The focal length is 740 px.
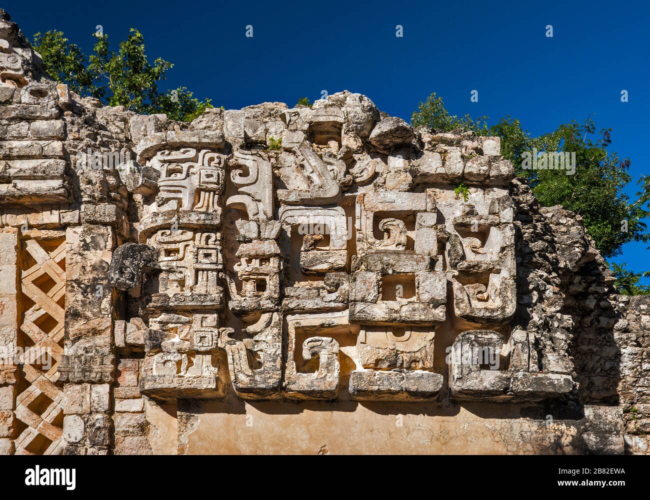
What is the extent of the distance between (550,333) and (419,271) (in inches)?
58.7

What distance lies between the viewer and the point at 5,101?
7.68 metres

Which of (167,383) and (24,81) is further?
(24,81)

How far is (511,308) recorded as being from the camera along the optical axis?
22.5 ft

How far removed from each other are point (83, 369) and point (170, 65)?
8032mm

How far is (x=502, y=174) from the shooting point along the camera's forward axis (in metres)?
7.38

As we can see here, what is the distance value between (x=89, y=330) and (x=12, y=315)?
0.78m

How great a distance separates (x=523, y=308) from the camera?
286 inches

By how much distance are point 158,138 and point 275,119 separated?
1.22 meters

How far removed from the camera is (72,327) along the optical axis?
705 cm

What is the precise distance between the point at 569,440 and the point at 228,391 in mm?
3183

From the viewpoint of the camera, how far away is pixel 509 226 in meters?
7.14

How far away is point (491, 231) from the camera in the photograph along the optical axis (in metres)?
7.19

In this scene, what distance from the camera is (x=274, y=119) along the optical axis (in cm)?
777

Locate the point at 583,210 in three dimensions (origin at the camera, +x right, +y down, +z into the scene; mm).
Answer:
(4295, -656, 12344)

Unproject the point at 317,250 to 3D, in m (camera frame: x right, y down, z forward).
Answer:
(-0.08, 0.00, 7.34)

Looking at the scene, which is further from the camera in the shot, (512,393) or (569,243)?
(569,243)

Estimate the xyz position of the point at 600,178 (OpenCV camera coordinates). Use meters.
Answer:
(4.69, -1.22, 12.66)

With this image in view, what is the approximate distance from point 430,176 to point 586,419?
2.74 m

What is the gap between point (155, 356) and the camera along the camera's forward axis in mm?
6809

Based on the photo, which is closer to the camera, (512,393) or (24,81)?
(512,393)
